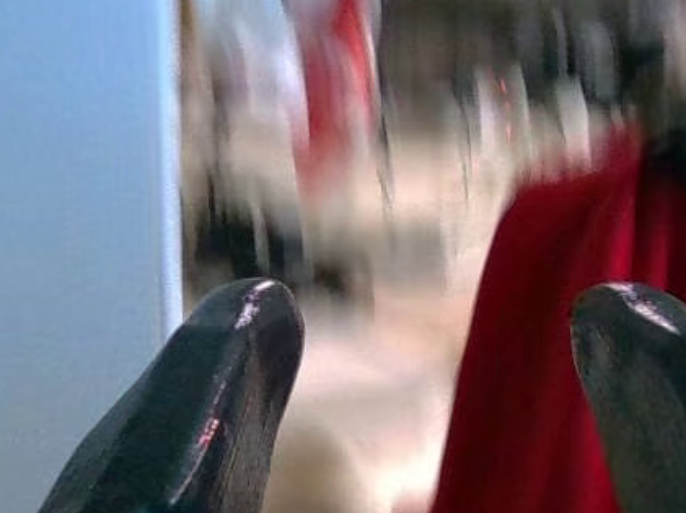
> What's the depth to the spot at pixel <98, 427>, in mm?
Close to 68 millimetres.
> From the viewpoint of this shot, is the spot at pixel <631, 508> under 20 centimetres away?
yes
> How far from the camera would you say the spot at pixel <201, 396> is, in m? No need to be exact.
0.07 metres.
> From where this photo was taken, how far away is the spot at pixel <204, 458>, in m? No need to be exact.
Close to 0.06 metres.
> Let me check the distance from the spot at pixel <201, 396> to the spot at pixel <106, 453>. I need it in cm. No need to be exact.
Approximately 1 centimetre.
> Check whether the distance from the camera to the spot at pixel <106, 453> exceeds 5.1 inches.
no
